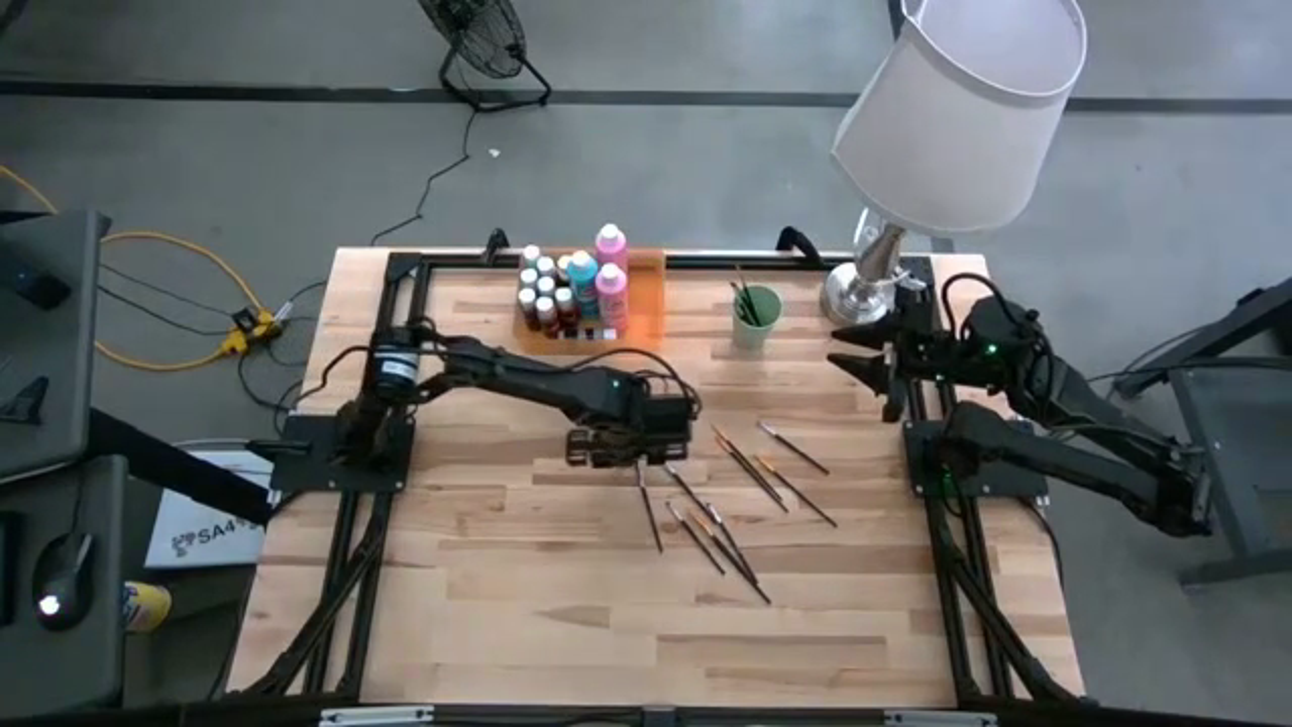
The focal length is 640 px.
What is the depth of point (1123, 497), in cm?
83.1
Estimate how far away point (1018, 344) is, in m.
0.71
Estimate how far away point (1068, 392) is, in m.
0.75
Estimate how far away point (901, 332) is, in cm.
82.6
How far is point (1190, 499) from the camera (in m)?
0.75
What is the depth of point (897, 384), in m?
0.76
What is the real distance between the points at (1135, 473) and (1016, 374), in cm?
25.7
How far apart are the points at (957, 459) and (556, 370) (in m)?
0.59
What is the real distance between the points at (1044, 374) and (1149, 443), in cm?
14.3
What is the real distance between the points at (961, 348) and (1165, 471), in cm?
26.6
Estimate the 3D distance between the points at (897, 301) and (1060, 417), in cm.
23.1
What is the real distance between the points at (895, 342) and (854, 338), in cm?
5.1
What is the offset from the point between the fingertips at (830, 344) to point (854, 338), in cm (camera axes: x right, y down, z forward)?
3.4, -0.8, 0.6
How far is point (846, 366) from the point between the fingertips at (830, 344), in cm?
3.9
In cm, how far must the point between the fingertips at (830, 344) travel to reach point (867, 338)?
5.0
